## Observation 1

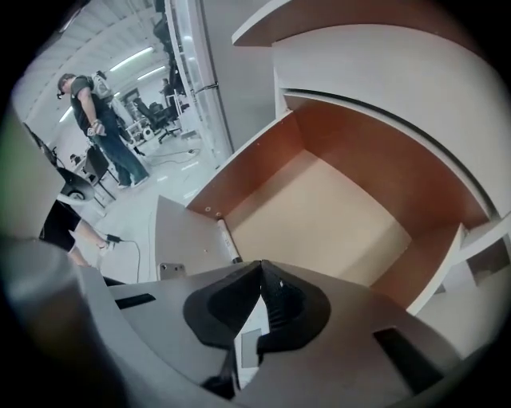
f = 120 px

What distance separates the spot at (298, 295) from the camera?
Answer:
60 millimetres
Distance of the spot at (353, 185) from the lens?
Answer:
173 millimetres
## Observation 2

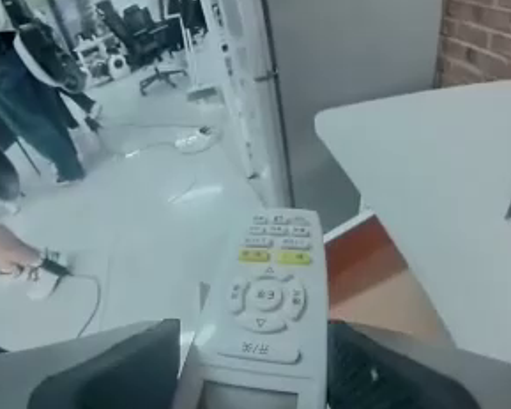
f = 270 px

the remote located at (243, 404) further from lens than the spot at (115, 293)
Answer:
no
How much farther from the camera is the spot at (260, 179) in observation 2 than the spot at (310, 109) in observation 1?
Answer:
1244 millimetres
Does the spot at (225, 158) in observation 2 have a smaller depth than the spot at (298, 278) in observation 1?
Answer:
no
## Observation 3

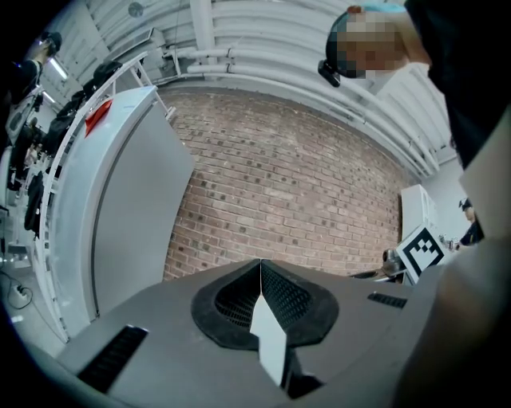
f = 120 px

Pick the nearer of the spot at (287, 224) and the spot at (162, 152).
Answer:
the spot at (162, 152)
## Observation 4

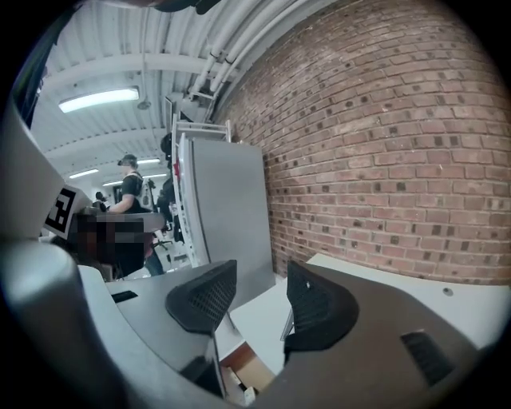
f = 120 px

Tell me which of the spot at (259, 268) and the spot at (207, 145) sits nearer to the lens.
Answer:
the spot at (207, 145)
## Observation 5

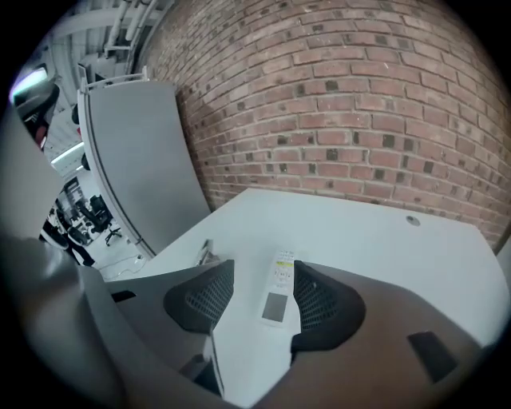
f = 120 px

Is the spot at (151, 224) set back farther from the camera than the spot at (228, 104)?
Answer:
yes
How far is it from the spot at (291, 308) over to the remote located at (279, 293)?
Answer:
36 millimetres
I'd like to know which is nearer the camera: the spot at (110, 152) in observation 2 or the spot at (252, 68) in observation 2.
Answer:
the spot at (252, 68) in observation 2
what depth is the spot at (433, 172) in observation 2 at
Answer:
186 millimetres
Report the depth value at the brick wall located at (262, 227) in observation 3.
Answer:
759 millimetres
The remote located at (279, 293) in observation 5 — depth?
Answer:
192 millimetres
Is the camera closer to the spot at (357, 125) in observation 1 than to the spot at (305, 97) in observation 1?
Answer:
yes
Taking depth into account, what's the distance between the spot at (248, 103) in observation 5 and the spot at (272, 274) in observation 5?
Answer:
590 millimetres
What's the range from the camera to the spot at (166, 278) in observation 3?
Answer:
631 millimetres
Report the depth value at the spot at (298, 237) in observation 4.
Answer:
788 millimetres
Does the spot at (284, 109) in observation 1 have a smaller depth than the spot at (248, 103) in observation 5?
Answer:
yes
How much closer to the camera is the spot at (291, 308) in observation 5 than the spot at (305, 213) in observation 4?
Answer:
560 millimetres
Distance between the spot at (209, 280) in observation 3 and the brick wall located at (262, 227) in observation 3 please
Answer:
702 millimetres
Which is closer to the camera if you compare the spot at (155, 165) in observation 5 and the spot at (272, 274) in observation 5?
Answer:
the spot at (272, 274) in observation 5
